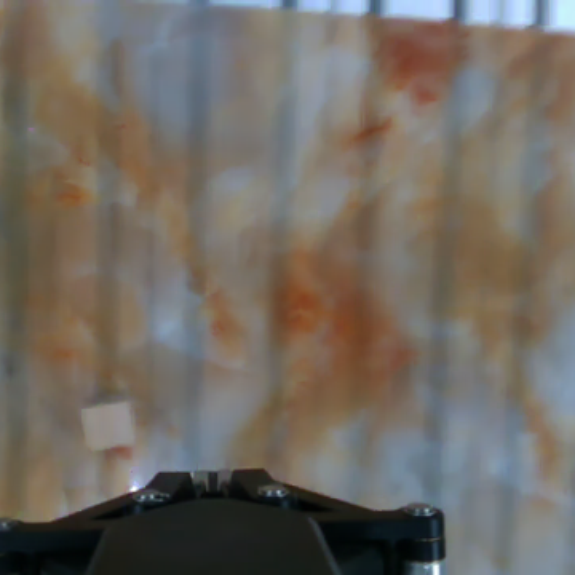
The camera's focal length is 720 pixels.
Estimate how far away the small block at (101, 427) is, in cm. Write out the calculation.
Actual size ~ 2.5 cm
Endpoints: (83, 430), (134, 422)
Size in pixels = sqrt((134 - 83)**2 + (430 - 422)**2) = 52 px
Depth = focal length * actual size / size in pixels = 720 * 2.5 / 52 = 34.6 cm
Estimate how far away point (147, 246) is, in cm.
35.0
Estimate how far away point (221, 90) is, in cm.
34.3
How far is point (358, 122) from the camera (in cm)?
35.2
